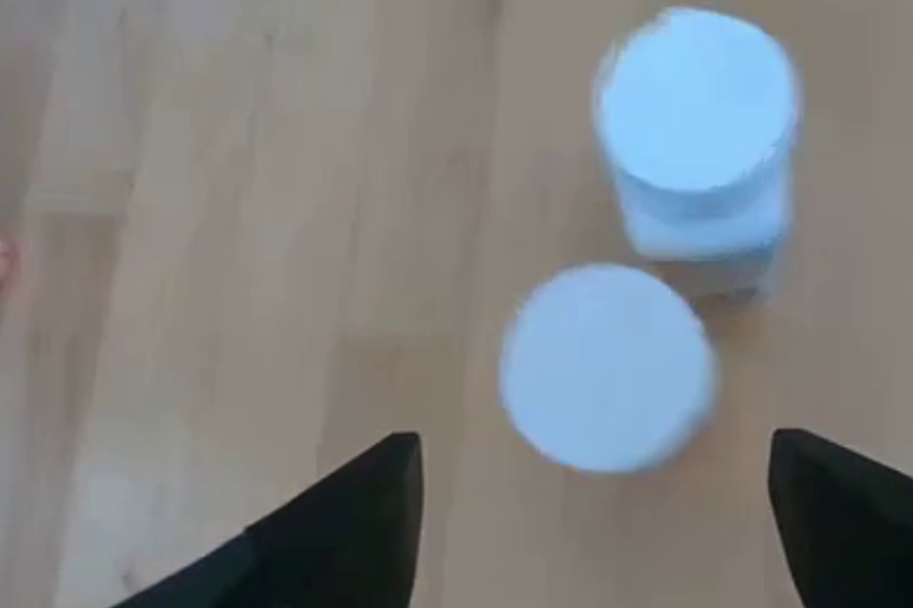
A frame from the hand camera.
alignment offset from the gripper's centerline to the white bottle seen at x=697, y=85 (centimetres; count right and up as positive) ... [2.0, 5.1]
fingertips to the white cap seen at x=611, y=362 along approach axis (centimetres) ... 5.3
